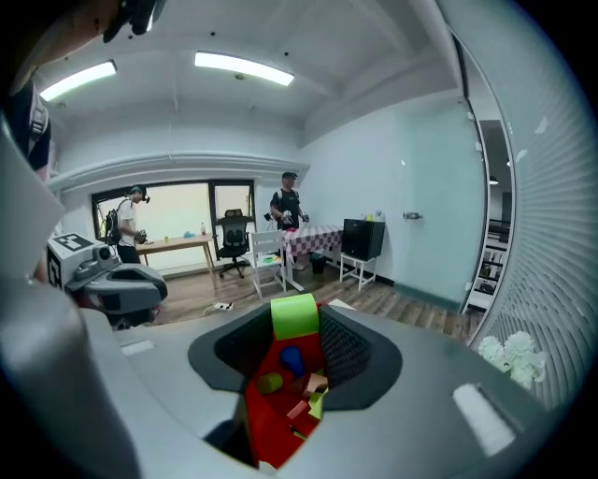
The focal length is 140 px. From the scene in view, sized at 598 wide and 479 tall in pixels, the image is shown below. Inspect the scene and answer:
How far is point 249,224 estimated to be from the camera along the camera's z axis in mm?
3123

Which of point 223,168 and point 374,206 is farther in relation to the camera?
point 223,168

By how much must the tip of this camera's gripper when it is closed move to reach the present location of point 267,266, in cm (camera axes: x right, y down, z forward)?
(-37.1, 32.6, 161.7)

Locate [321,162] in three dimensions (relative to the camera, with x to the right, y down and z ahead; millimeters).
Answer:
(477, -1456, 2563)

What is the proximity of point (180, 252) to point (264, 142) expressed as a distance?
287.6cm

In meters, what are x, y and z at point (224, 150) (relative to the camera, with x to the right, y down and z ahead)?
(-1.408, -1.660, 2.286)

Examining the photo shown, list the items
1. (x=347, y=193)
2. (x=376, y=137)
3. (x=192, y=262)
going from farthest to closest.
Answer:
(x=192, y=262) > (x=347, y=193) > (x=376, y=137)

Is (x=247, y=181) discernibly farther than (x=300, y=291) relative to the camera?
Yes

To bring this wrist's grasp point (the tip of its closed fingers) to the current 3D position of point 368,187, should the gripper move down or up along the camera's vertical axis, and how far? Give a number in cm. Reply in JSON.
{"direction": "up", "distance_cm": 75.4}

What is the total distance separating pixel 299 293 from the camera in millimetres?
1795

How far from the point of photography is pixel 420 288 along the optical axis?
4.440 feet

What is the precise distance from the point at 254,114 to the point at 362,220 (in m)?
3.046

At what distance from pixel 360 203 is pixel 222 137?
110.26 inches

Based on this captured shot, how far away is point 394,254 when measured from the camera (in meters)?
1.654

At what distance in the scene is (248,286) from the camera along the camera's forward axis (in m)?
1.983

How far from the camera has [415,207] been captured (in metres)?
1.347

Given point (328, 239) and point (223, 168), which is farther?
point (223, 168)

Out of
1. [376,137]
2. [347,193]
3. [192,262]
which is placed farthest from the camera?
[192,262]

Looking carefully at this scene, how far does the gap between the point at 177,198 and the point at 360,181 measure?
3320 mm

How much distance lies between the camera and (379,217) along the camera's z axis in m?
1.751

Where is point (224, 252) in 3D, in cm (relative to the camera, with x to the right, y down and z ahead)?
(-128.5, 28.2, 230.1)

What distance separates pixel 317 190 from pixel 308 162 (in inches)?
28.33

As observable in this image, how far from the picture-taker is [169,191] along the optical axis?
2095 millimetres

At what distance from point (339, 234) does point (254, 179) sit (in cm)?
221.3

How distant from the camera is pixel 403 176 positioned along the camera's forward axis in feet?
4.602

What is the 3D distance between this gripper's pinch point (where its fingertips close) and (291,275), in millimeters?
1987

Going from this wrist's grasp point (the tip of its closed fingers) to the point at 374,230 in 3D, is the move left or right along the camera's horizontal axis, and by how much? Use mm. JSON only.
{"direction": "right", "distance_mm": 936}
